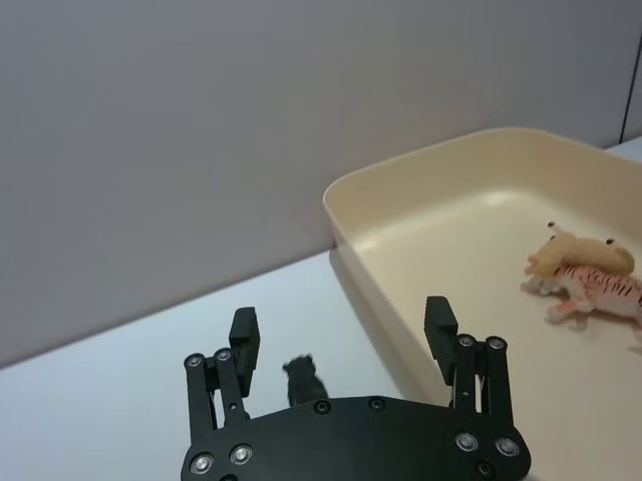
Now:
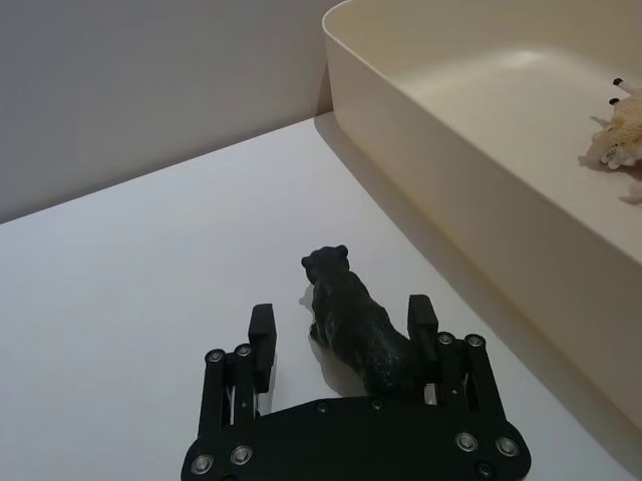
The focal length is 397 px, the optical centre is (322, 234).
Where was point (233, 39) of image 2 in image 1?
[265, 209]
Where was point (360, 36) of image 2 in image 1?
[356, 198]
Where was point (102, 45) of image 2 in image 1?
[185, 223]
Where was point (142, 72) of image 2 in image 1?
[208, 234]
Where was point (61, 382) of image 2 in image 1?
[138, 435]
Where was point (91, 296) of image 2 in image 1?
[163, 381]
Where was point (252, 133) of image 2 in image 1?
[283, 266]
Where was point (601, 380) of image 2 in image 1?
hidden
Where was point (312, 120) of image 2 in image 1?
[327, 255]
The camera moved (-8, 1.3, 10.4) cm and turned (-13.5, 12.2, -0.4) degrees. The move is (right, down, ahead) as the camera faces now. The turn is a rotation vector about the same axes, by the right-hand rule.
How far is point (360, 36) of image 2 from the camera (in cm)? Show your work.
Match in image 1: (356, 198)
Lens distortion: small
Without the rotation = (356, 198) rotated by (13.5, -12.2, 0.4) degrees = (271, 99)
Shift in x = 271 - 360 = -89 px
Pixels from centre = 271 - 322 = -51 px
Depth = (focal length × move right - pixels from centre × move ahead) / shift = (397 × (-8) - (-51) × 10.4) / (-89) = (-3176 - (-530.4)) / (-89) = -2645.6 / (-89) = 29.7 cm
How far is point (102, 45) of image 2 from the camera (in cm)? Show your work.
Match in image 1: (185, 223)
Lens distortion: small
Without the rotation = (185, 223) rotated by (13.5, -12.2, 0.4) degrees = (74, 119)
Shift in y = 119 - 45 = 74 px
Pixels from centre = 119 - 234 = -115 px
Depth = (focal length × move down - pixels from centre × move ahead) / shift = (397 × 1.3 - (-115) × 10.4) / 74 = (516.1 - (-1196)) / 74 = 1712.1 / 74 = 23.1 cm
